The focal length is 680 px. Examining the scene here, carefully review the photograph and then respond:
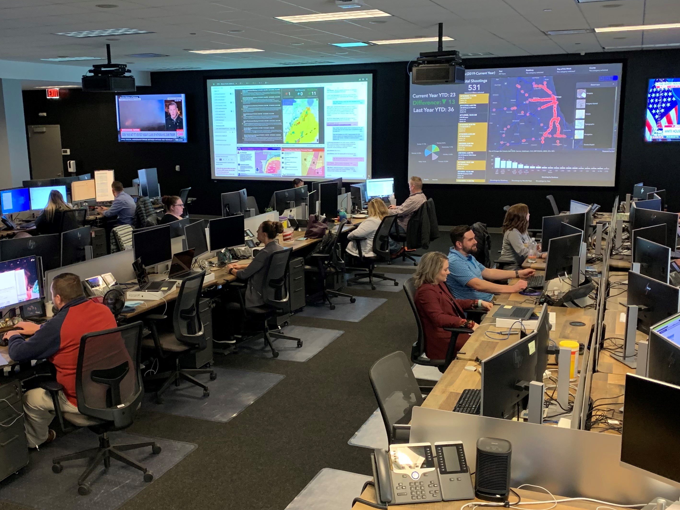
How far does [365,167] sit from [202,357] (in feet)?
24.2

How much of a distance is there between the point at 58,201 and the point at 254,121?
4680 mm

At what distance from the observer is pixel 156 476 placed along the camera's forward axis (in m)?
4.10

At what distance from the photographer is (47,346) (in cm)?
402

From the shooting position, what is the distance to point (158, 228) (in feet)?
20.6

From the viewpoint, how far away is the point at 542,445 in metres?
2.59

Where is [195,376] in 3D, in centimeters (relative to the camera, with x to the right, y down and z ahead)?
(-124, 104, 578)

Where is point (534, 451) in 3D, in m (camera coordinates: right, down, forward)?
(0.74, 0.75, 2.60)

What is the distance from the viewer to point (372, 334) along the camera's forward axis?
691 cm

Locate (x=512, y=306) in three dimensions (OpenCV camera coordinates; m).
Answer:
(1.27, 0.38, 5.09)

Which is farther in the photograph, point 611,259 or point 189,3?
point 611,259

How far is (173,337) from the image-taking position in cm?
532

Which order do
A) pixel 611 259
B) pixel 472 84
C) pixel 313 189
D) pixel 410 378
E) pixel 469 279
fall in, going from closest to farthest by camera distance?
pixel 410 378
pixel 469 279
pixel 611 259
pixel 313 189
pixel 472 84

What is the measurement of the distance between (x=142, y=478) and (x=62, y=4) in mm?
3949

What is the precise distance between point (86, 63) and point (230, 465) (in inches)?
380

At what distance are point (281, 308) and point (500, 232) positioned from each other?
6.61 metres

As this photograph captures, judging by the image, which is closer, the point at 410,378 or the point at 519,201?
the point at 410,378

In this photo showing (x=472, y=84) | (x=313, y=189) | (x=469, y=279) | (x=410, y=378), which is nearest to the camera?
(x=410, y=378)

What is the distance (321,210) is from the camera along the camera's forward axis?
986cm

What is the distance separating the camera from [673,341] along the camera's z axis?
338 cm

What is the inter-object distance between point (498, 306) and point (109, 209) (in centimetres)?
685

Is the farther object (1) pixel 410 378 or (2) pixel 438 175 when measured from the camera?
(2) pixel 438 175

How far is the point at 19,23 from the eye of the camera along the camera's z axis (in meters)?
6.77
